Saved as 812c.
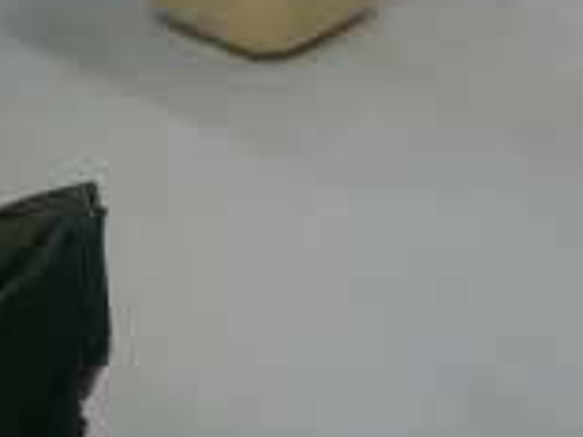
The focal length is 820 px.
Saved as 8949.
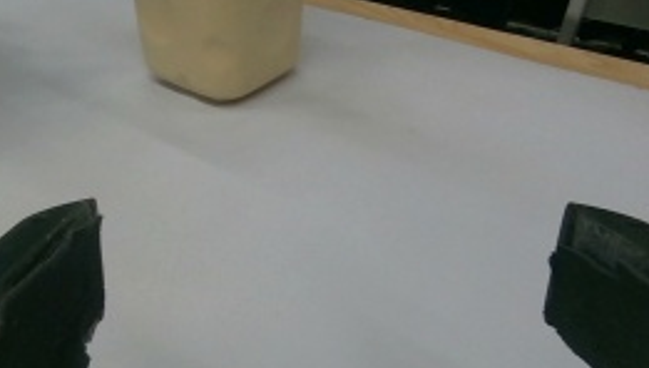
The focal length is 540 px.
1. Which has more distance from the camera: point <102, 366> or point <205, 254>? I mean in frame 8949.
point <205, 254>
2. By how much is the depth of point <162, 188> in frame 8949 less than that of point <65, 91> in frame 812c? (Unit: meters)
0.059 m
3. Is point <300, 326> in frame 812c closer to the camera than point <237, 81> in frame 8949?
yes
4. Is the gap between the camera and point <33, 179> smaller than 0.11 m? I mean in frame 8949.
no
